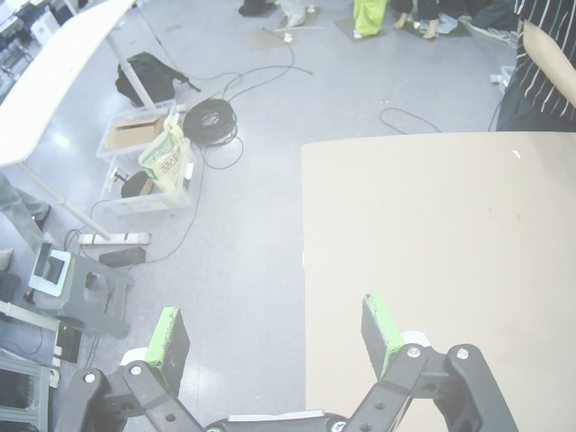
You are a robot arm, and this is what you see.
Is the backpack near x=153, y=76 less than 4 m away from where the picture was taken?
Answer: Yes.
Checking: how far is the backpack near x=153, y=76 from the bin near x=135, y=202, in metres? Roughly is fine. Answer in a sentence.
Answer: The straight-line distance between the backpack near x=153, y=76 and the bin near x=135, y=202 is 0.9 m.
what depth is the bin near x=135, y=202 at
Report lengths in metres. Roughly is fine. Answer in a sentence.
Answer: From the lens, the bin near x=135, y=202 is about 1.7 m away.
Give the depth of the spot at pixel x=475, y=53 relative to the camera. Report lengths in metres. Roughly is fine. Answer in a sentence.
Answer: Looking through the camera, the spot at pixel x=475, y=53 is about 1.9 m away.
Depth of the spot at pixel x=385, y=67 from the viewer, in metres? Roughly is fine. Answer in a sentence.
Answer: From the lens, the spot at pixel x=385, y=67 is about 1.9 m away.
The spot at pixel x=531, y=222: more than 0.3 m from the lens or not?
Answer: Yes.
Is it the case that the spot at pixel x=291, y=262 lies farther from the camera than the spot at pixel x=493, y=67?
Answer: No.
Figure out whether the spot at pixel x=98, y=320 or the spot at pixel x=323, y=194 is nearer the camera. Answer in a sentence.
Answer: Between the spot at pixel x=323, y=194 and the spot at pixel x=98, y=320, the one more in the foreground is the spot at pixel x=323, y=194.
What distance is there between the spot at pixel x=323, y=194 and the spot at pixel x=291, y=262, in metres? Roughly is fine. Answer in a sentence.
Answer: A straight line from the spot at pixel x=323, y=194 to the spot at pixel x=291, y=262 would be 0.9 m long.
